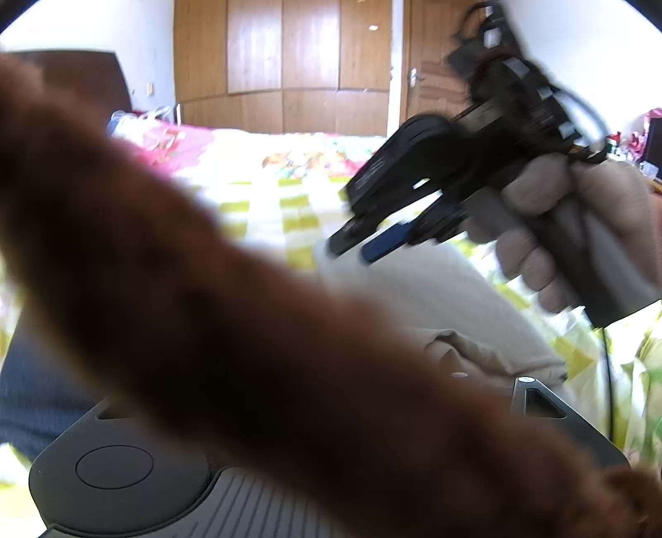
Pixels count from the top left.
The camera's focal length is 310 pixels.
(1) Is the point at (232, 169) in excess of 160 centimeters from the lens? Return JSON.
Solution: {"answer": false}
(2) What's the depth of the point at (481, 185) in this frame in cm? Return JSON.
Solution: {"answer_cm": 16.4}
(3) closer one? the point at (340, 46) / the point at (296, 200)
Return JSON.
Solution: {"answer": "point at (296, 200)"}
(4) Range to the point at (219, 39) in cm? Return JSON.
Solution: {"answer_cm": 164.8}
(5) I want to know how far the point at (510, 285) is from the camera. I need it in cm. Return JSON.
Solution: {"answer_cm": 35.3}
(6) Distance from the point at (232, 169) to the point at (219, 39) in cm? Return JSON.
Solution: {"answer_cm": 183.0}
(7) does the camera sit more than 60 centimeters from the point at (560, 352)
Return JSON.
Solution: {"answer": false}
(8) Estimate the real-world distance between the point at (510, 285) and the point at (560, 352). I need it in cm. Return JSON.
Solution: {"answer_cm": 12.2}
